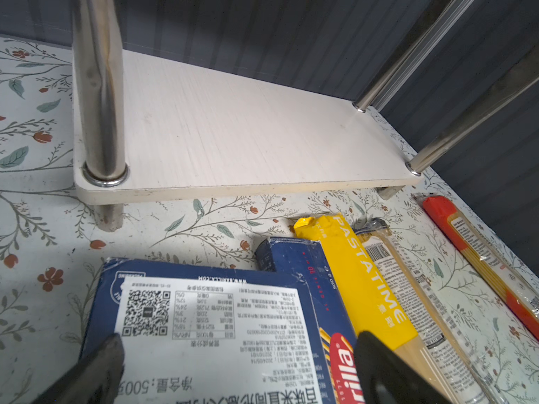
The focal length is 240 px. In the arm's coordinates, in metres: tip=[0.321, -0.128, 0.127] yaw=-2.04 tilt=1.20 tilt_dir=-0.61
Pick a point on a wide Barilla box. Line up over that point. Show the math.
Wide Barilla box: pixel (219, 330)
Where the gripper would land: (211, 366)
Error right in the picture ≈ 0.003 m
Error up in the picture ≈ 0.016 m
Picture right, in the arm's axes = (cos(yaw), sin(yaw)) = (cos(-2.04), sin(-2.04)) = (-0.452, -0.892)
Picture up, in the arm's axes = (-sin(yaw), cos(yaw)) = (0.892, -0.452)
Move = error right × picture right + error up × picture up = 0.003 × (-0.452, -0.892) + 0.016 × (0.892, -0.452) = (0.013, -0.010) m
New position = tip + move = (0.321, -0.128) + (0.013, -0.010) = (0.334, -0.138) m
Distance to move = √(0.013² + (-0.010)²) = 0.016 m
Lined up already (within 0.02 m)? 0.016 < 0.02, so yes
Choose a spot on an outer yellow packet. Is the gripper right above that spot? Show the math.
Outer yellow packet: pixel (375, 311)
Where the gripper would land: (211, 366)
Error right in the picture ≈ 0.187 m
Error up in the picture ≈ 0.061 m
Picture right, in the arm's axes = (cos(yaw), sin(yaw)) = (cos(-2.04), sin(-2.04)) = (-0.452, -0.892)
Picture up, in the arm's axes = (-sin(yaw), cos(yaw)) = (0.892, -0.452)
Move = error right × picture right + error up × picture up = 0.187 × (-0.452, -0.892) + 0.061 × (0.892, -0.452) = (-0.030, -0.194) m
New position = tip + move = (0.321, -0.128) + (-0.030, -0.194) = (0.291, -0.322) m
Distance to move = √((-0.030)² + (-0.194)²) = 0.196 m
Lined up (within 0.02 m)? 0.196 ≥ 0.02, so no
